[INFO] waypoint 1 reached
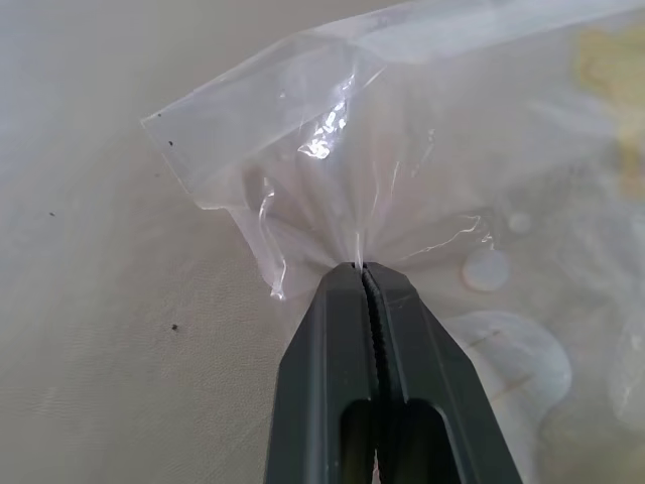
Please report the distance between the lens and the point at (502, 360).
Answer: 9.6 centimetres
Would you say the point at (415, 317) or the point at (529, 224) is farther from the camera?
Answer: the point at (529, 224)
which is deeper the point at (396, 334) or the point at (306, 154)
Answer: the point at (306, 154)
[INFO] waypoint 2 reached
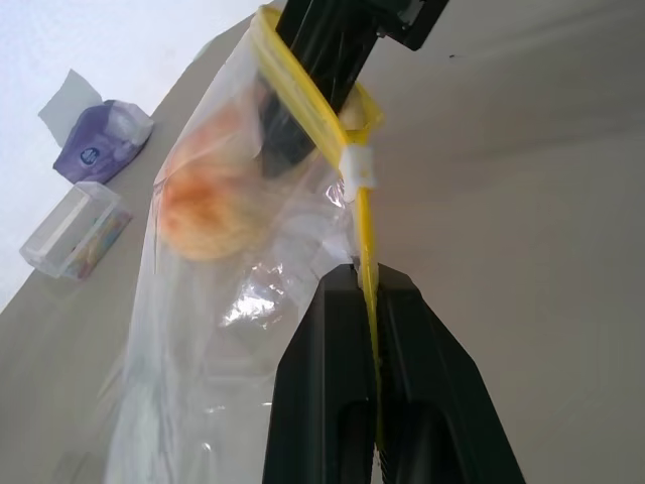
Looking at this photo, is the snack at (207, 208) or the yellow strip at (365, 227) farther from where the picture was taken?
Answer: the snack
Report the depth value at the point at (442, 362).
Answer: 6.5 centimetres
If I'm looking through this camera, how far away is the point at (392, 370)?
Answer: 6.4 centimetres
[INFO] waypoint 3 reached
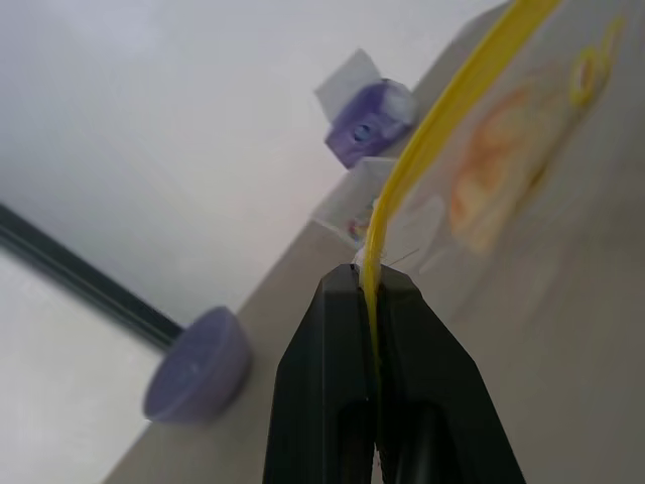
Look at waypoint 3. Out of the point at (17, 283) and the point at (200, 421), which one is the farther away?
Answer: the point at (17, 283)
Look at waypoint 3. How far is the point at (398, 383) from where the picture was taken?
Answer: 6.1 centimetres
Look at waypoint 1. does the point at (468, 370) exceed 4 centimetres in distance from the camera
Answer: yep
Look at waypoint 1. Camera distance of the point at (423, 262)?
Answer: 11.0 centimetres
